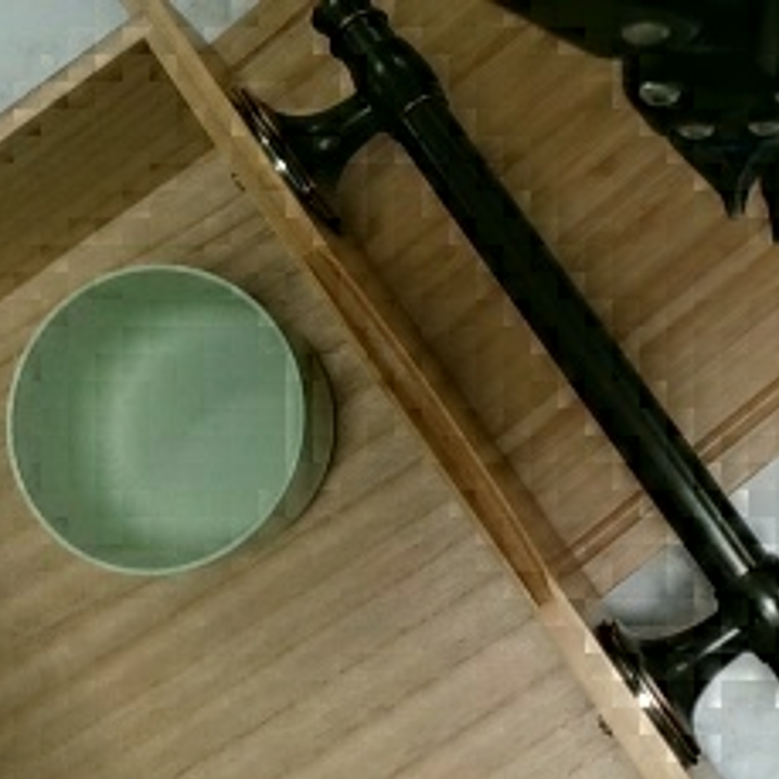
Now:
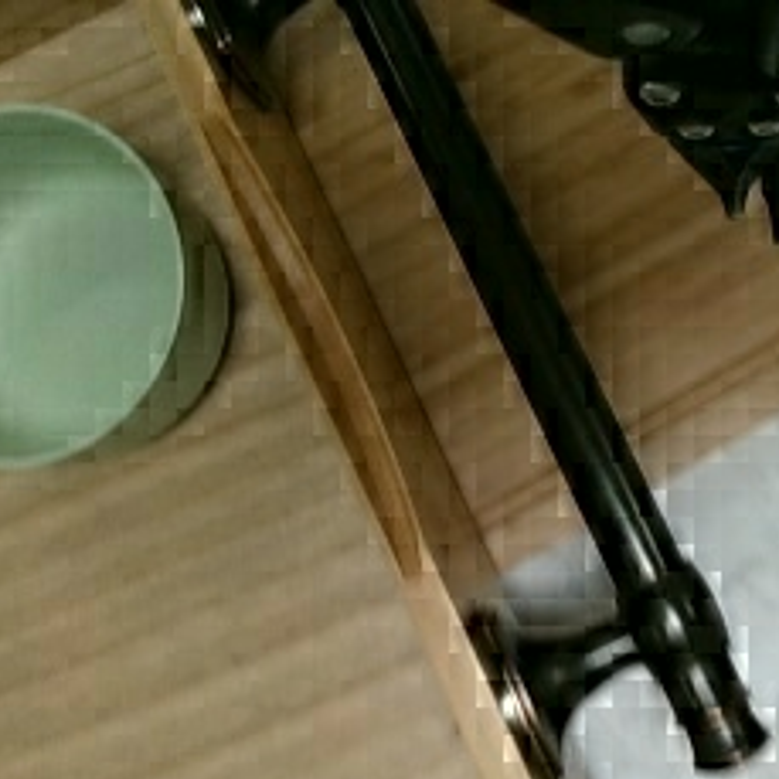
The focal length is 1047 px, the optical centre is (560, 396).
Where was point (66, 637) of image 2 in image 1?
[233, 714]
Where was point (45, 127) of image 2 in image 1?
[161, 276]
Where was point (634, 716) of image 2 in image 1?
[740, 703]
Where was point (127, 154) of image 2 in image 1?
[235, 292]
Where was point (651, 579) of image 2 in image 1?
[743, 573]
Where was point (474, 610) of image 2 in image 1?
[598, 621]
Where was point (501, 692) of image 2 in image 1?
[635, 686]
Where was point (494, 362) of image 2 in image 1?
[567, 414]
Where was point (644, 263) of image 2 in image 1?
[681, 306]
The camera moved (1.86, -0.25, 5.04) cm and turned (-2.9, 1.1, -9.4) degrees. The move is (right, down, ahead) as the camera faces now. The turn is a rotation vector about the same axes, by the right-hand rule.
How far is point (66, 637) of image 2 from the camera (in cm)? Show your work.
In image 1: (233, 714)
Lens distortion: small
Without the rotation = (233, 714) rotated by (2.9, -1.1, 9.4) degrees = (172, 600)
Parallax in x = 172 - 66 = 106 px
Pixels from centre = 172 - 560 = -388 px
Depth = (focal length × move right - pixels from centre × move ahead) / parallax = (1047 × 1.86 - (-388) × 5.04) / 106 = (1947.42 - (-1955.52)) / 106 = 3902.94 / 106 = 36.8 cm
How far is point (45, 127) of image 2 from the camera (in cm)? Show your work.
In image 1: (161, 276)
Lens distortion: small
Without the rotation = (161, 276) rotated by (2.9, -1.1, 9.4) degrees = (164, 155)
Parallax in x = 164 - 45 = 119 px
Pixels from centre = 164 - 560 = -396 px
Depth = (focal length × move right - pixels from centre × move ahead) / parallax = (1047 × 1.86 - (-396) × 5.04) / 119 = (1947.42 - (-1995.84)) / 119 = 3943.26 / 119 = 33.1 cm
